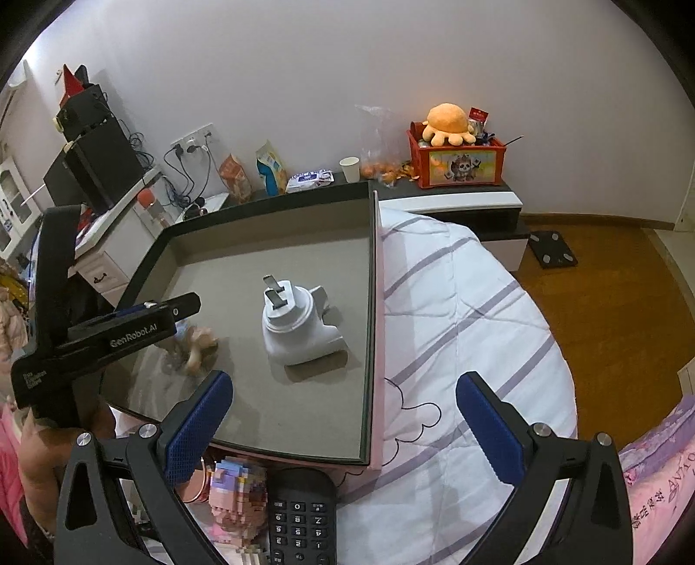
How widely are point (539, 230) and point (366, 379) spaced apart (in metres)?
1.53

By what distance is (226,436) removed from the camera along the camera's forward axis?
0.577 ft

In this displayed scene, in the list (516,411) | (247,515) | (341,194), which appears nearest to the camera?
(516,411)

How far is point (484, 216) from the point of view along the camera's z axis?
82.0cm

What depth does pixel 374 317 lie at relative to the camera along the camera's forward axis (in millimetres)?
152

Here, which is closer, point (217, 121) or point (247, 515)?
point (247, 515)

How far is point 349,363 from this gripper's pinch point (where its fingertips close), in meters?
0.07

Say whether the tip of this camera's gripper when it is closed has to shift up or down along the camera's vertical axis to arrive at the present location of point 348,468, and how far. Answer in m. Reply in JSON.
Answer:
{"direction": "down", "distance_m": 0.074}

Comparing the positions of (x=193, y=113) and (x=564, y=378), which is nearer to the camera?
(x=564, y=378)

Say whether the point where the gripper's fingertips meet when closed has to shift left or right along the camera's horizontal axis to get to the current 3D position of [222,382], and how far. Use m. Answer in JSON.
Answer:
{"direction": "left", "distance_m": 0.051}

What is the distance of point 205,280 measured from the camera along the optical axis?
0.29m

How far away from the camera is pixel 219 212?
28.0 cm

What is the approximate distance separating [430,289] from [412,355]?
0.06 meters

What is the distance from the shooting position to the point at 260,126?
890 millimetres

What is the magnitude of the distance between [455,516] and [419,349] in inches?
4.89

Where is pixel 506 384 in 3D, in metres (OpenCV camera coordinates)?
(0.115, 0.060, 0.156)

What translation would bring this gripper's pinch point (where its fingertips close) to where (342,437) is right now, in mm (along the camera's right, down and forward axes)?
(-1, 57, 33)

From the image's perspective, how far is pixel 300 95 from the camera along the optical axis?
0.80 metres

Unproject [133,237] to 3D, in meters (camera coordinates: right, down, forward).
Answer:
(-0.876, -0.253, 0.853)

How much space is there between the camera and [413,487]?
0.434 feet

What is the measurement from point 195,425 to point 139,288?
0.903 feet

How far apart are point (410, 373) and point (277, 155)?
3.599ft

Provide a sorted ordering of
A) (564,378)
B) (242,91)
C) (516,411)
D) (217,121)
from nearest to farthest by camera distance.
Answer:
(516,411), (564,378), (242,91), (217,121)

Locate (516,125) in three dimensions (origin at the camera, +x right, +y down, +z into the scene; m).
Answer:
(0.743, -0.736, 0.782)

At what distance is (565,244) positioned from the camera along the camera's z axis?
3.431ft

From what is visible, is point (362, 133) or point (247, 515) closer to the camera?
point (247, 515)

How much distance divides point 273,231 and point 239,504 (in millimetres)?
265
